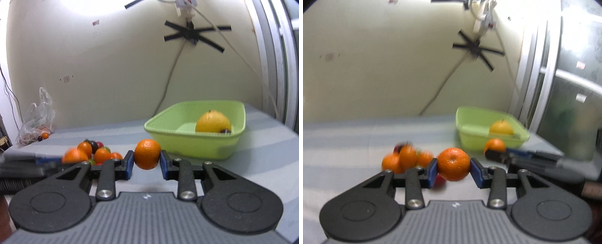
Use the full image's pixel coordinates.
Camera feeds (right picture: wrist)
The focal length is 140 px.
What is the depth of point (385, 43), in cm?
32.3
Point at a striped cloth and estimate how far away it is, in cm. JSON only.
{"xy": [349, 142], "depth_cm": 26.3}
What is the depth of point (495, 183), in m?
0.08
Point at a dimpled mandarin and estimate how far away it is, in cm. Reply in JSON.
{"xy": [453, 163], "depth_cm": 12.6}
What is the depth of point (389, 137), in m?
0.32
